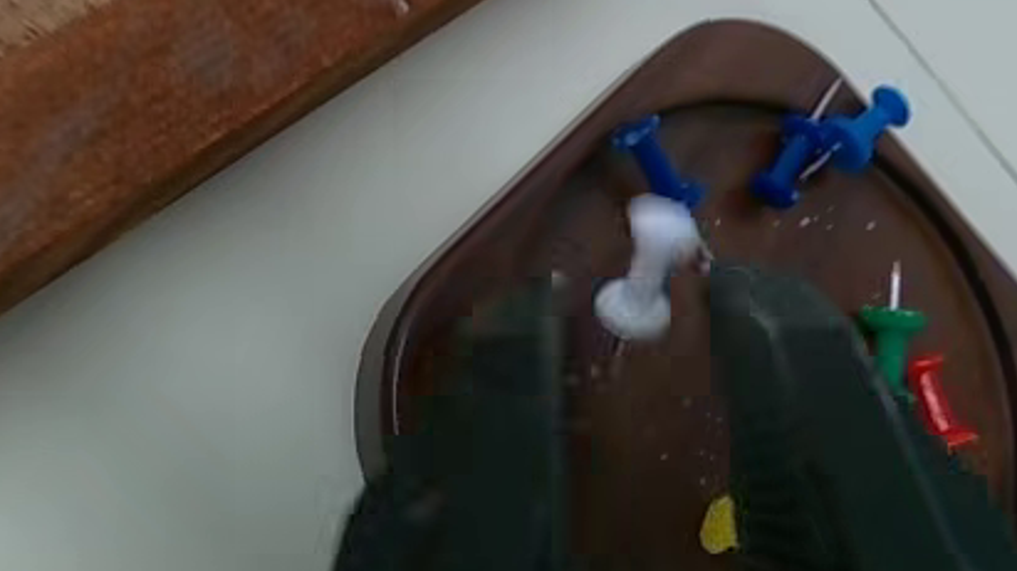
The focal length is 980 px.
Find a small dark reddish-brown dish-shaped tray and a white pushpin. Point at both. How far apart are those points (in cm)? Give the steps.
Small dark reddish-brown dish-shaped tray: pixel (1010, 344), depth ≈ 16.1 cm
White pushpin: pixel (644, 275), depth ≈ 12.9 cm
Gap in the image plane ≈ 6.6 cm
Depth gap = 16.1 − 12.9 = 3.2 cm
Distance = √(gap in the image plane² + depth gap²) = √(6.6² + 3.2²) = 7.3 cm
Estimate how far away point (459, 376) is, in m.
0.076
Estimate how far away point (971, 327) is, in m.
0.160
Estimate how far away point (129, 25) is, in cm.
11.0
